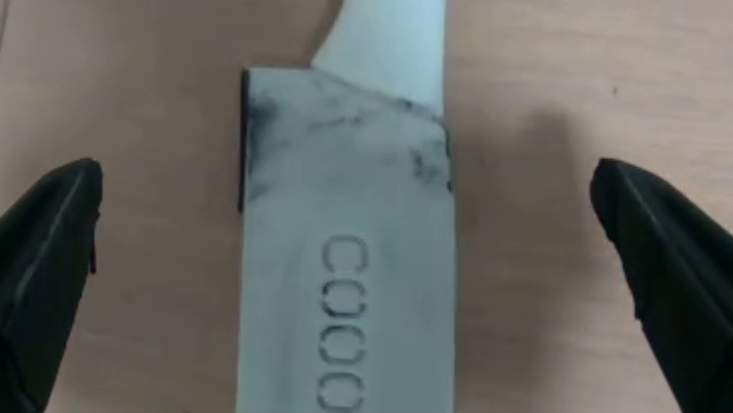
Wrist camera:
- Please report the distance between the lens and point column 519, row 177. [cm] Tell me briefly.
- Its depth is about 15.3cm.
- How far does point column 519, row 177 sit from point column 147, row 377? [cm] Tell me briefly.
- About 9.3cm, straight-line.
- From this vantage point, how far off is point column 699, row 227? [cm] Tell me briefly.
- Maybe 10.6cm.
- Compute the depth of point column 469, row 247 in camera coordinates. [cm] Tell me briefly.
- Approximately 14.9cm.
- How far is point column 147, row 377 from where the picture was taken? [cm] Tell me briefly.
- That's 13.3cm.
